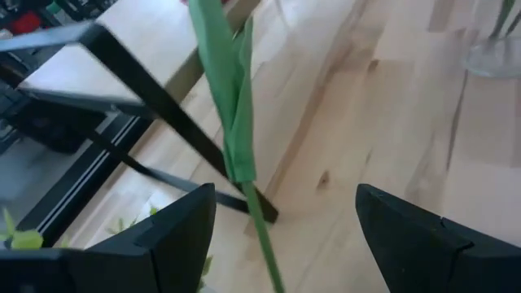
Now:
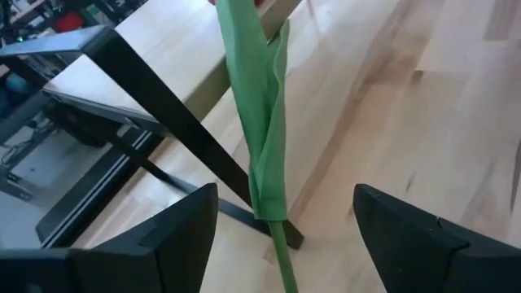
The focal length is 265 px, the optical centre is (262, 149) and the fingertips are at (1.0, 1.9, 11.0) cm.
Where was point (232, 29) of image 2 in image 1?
[203, 25]
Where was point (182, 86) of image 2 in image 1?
[162, 74]
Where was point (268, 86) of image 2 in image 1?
[236, 73]
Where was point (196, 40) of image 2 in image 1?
[170, 34]
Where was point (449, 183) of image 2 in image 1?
[400, 154]
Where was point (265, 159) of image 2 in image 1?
[236, 130]
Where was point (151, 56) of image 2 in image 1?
[134, 48]
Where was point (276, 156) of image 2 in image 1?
[245, 127]
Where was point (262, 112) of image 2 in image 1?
[232, 94]
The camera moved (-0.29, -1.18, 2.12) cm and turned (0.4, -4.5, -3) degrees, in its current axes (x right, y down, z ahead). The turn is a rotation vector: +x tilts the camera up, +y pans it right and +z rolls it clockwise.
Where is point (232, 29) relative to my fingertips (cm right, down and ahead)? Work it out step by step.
In image 1: (203, 25)
Lens distortion: small
Without the rotation = (203, 25) rotated by (-0.4, 4.5, 3) degrees = (231, 27)
Parallax in y = 27 - 29 = -2 px, too small to triangulate
Depth ~ 10.6 cm
Right of the camera = (x - centre x) * depth / focal length = (232 - 262) * 10.6 / 265 = -1.2 cm
Down from the camera = (y - centre y) * depth / focal length = (29 - 149) * 10.6 / 265 = -4.8 cm
Offset = (right, down, depth) - fingertips = (-1.2, -4.8, 10.6) - (1.0, 1.9, 11.0) = (-2.2, -6.7, -0.4) cm
Is that point where the fingertips would close? no
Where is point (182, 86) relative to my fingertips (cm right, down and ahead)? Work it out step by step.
In image 1: (162, 74)
Lens distortion: small
Without the rotation = (162, 74) rotated by (-0.4, 4.5, 3) degrees = (189, 73)
Parallax in y = 73 - 86 = -13 px
Pixels from centre = 73 - 149 = -76 px
Depth = (focal length * move down - pixels from centre * move ahead) / parallax = (265 * (-1.18) - (-76) * 2.12) / (-13) = (-312.7 - (-161.12)) / (-13) = -151.58 / (-13) = 11.7 cm
Right of the camera = (x - centre x) * depth / focal length = (182 - 262) * 11.7 / 265 = -3.5 cm
Down from the camera = (y - centre y) * depth / focal length = (86 - 149) * 11.7 / 265 = -2.8 cm
Offset = (right, down, depth) - fingertips = (-3.5, -2.8, 11.7) - (1.0, 1.9, 11.0) = (-4.5, -4.7, 0.7) cm
Is that point where the fingertips would close? no
